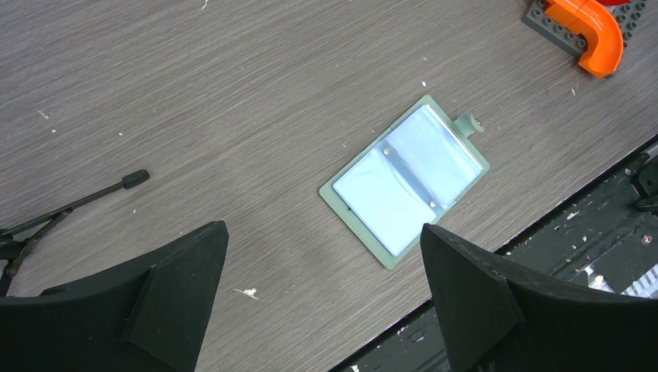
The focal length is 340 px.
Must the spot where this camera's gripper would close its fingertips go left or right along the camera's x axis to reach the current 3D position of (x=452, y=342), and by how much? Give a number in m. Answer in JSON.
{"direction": "right", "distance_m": 0.044}

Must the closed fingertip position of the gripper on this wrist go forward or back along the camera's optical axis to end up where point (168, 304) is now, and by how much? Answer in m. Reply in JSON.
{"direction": "back", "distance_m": 0.055}

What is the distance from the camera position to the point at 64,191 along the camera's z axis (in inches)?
11.56

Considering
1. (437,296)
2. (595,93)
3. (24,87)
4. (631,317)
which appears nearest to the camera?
(631,317)

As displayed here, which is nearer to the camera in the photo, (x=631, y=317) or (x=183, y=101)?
(x=631, y=317)

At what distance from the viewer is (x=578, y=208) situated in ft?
1.212

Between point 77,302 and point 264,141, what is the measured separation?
274 mm

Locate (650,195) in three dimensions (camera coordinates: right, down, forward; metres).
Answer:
(0.364, 0.010, 0.375)

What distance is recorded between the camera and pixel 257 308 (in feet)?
1.002

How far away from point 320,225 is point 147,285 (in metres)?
0.244

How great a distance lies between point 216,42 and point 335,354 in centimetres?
32.3

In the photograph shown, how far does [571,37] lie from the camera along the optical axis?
385 mm

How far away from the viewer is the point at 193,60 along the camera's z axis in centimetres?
32.6

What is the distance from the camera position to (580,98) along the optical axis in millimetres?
389

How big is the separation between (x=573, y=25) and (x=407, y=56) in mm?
201

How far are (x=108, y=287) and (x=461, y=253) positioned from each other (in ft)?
0.310

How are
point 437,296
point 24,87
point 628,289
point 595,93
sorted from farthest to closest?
point 595,93 → point 628,289 → point 24,87 → point 437,296

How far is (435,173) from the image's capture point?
34.0 centimetres

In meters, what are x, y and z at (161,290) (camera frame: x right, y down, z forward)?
(-0.045, 0.028, 0.089)

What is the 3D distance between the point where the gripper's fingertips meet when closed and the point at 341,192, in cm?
17.7

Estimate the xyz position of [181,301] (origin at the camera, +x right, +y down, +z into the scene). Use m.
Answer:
(-0.045, 0.035, 0.101)

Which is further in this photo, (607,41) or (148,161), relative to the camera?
(607,41)

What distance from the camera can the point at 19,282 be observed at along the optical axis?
279 mm

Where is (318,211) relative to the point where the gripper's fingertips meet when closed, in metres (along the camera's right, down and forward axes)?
(-0.007, 0.005, 0.176)

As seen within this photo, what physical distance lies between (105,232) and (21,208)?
0.072 m

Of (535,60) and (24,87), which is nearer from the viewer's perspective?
(24,87)

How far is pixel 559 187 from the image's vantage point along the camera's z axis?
370 mm
